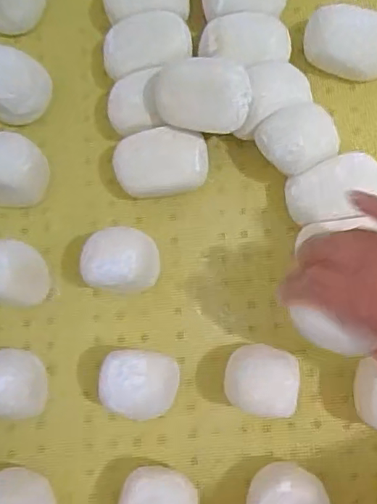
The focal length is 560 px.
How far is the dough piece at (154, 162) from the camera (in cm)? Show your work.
Endpoints: (111, 160), (209, 160)
True span ≈ 8.0 cm
Apparent span = 209 - 111 = 98 px
Distance = focal length · true span / apparent span = 560 · 8.0 / 98 = 45.7 cm
